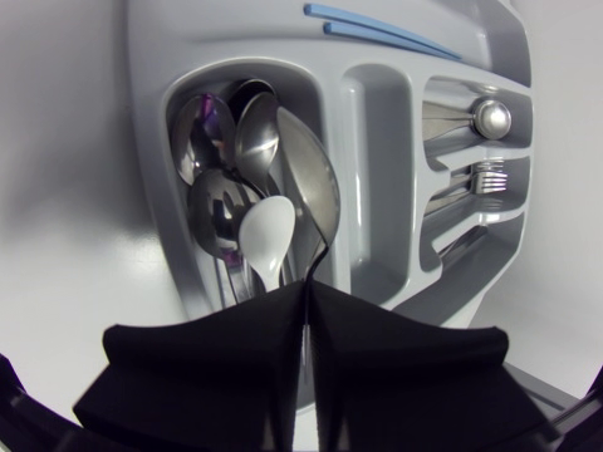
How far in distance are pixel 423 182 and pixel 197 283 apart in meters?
0.119

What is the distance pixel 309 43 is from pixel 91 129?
0.094 m

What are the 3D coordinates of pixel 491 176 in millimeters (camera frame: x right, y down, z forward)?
(210, -53, 262)

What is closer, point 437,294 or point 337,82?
point 337,82

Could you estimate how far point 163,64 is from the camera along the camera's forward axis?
0.237 feet

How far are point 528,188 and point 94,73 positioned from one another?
386 mm

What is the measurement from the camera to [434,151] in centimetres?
18.8

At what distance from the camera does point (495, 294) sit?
55.9cm

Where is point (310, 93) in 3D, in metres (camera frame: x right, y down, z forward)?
(0.003, -0.050, 0.100)

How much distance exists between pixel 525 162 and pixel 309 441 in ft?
1.283

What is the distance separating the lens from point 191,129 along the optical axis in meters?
0.091

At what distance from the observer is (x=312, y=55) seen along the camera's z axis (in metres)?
0.092

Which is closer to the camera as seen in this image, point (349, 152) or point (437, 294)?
point (349, 152)

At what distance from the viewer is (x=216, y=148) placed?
0.324 ft

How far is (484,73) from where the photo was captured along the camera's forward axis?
0.470ft

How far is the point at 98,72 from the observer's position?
0.083m

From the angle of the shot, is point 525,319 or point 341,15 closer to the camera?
point 341,15
